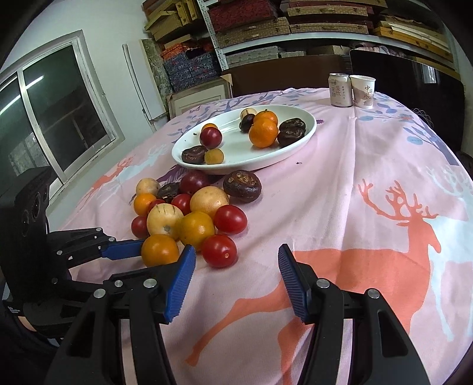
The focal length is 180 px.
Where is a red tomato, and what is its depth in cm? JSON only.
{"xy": [219, 249], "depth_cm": 14.4}
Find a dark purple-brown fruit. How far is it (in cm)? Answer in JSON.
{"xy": [242, 185], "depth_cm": 19.3}
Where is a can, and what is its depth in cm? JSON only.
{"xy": [339, 82], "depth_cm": 33.3}
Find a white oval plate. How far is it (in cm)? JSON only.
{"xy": [242, 155], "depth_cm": 28.0}
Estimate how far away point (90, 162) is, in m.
0.998
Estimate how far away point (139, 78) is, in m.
1.133
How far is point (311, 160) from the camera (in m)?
0.237
